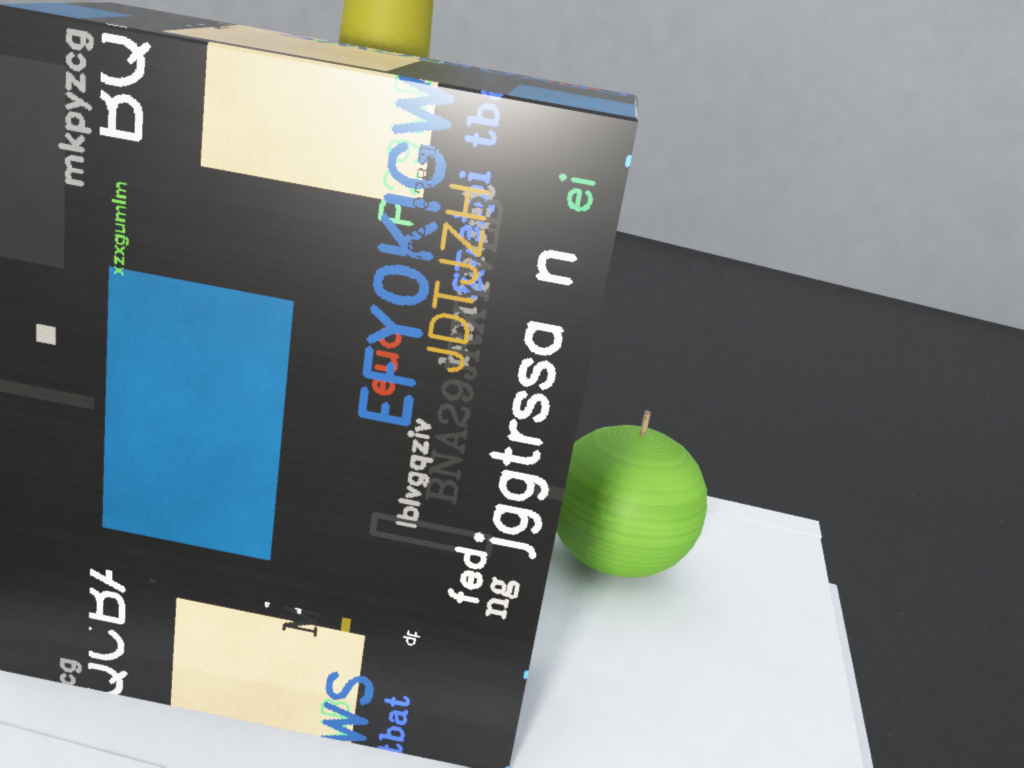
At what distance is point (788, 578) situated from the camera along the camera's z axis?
456mm

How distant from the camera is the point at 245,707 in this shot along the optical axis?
317mm

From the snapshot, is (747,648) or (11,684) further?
(747,648)

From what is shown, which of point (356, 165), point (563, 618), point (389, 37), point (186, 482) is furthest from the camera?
point (563, 618)

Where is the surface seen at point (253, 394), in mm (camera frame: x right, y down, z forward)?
(-69, 3, 281)

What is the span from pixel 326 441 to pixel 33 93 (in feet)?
0.368

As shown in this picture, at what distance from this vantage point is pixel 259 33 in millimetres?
294

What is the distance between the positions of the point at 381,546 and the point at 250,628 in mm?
49

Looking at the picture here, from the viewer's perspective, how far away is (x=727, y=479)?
200.6 cm

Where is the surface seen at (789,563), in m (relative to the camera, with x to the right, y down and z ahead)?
(0.122, 0.079, 0.469)

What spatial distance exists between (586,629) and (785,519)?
0.156m

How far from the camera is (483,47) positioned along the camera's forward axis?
154.78 inches

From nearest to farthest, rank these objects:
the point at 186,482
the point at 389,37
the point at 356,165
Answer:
the point at 356,165
the point at 186,482
the point at 389,37

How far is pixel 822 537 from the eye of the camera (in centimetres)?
184.2

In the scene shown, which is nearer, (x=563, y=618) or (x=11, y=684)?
(x=11, y=684)

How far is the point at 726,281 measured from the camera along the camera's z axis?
11.401ft

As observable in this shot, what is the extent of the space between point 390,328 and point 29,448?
11.0 cm

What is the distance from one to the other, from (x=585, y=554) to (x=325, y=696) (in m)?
0.136

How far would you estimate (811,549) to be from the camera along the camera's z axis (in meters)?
0.485

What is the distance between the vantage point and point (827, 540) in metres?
1.835

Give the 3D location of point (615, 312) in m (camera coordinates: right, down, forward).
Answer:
(0.286, -0.197, 2.930)
